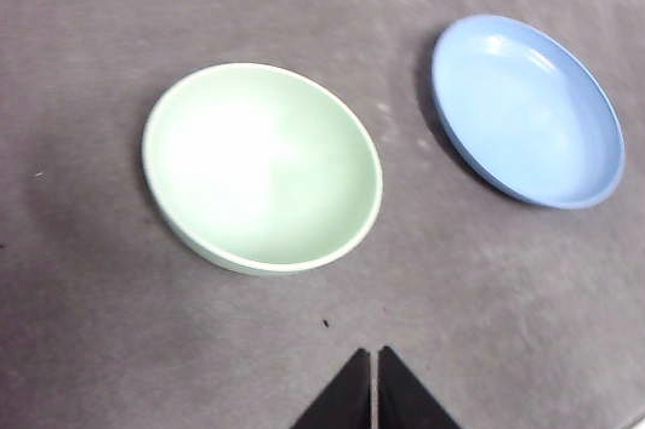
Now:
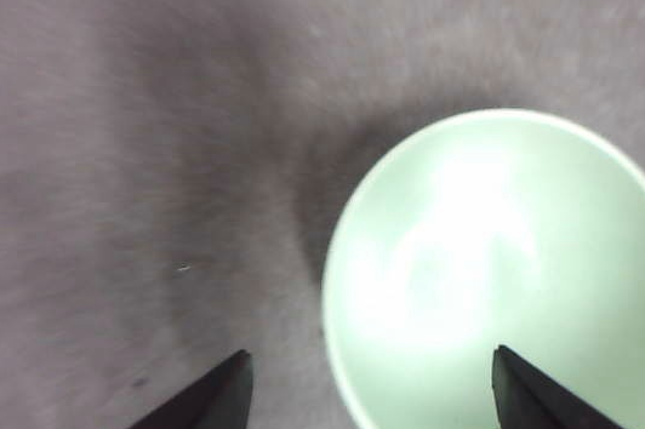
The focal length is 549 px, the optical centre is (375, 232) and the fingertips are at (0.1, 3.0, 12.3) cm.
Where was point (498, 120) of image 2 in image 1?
[266, 72]
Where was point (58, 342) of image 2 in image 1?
out of view
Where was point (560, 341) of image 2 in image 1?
[314, 214]
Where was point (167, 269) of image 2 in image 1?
[26, 174]
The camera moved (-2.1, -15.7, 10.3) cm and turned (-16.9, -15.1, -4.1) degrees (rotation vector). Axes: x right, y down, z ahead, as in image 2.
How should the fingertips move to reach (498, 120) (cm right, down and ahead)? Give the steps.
Match in image 1: (266, 72)
Lens distortion: small
With the camera's turn undone = (266, 72) rotated by (16.9, 15.1, 4.1) degrees = (428, -126)
Parallax in y = -126 - 120 = -246 px
Pixels from centre = -126 - 232 = -358 px
Depth = (focal length * move down - pixels from centre * move ahead) / parallax = (549 * (-15.7) - (-358) * 10.3) / (-246) = (-8619.3 - (-3687.4)) / (-246) = -4931.9 / (-246) = 20.0 cm
Right of the camera = (x - centre x) * depth / focal length = (498 - 375) * 20.0 / 549 = 4.5 cm
Down from the camera = (y - centre y) * depth / focal length = (120 - 232) * 20.0 / 549 = -4.1 cm
Offset = (right, down, depth) - fingertips = (4.5, -4.1, 20.0) - (0.1, 3.0, 12.3) = (4.4, -7.1, 7.7) cm
If I closed now, would that point be between the fingertips? no
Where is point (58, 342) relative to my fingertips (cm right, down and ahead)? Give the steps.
Match in image 1: out of view, so can't triangulate
Estimated depth ~ 21.9 cm
Right of the camera = (x - centre x) * depth / focal length = (58 - 375) * 21.9 / 549 = -12.6 cm
Down from the camera = (y - centre y) * depth / focal length = (342 - 232) * 21.9 / 549 = 4.4 cm
Offset = (right, down, depth) - fingertips = (-12.6, 4.4, 21.9) - (0.1, 3.0, 12.3) = (-12.7, 1.4, 9.6) cm
If I closed now, would that point be between the fingertips? no
